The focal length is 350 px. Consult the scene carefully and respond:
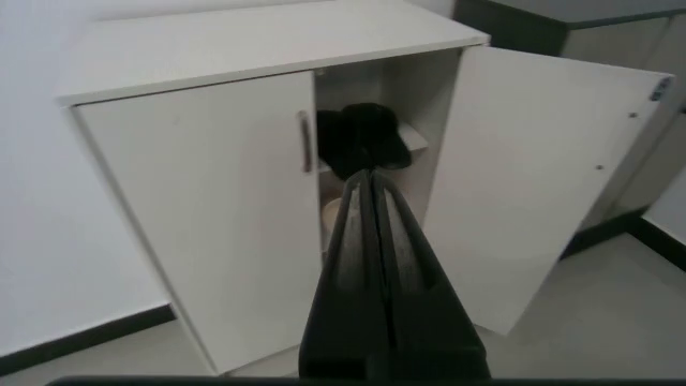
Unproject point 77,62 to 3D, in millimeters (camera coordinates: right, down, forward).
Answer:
(-288, -145, 385)

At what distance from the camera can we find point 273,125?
43.3cm

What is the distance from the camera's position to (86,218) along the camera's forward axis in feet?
2.379

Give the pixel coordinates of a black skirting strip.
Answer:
(74, 339)

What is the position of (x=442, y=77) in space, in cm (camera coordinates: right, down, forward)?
(16.4, -19.1, 57.2)

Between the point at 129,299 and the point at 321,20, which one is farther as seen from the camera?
the point at 129,299

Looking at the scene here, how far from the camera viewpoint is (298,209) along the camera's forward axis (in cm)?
53.9

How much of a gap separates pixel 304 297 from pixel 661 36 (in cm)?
81.4

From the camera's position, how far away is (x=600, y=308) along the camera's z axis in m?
1.072

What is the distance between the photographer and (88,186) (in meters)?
0.684

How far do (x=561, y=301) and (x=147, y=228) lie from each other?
115.7cm

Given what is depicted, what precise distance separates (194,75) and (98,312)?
83.1 cm

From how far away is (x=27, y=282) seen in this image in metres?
0.771

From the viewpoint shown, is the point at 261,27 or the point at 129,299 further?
the point at 129,299

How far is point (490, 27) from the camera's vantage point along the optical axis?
674 millimetres

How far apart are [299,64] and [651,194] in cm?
132.2

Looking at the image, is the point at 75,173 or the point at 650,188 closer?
the point at 75,173

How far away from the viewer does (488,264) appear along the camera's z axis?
71.0 centimetres
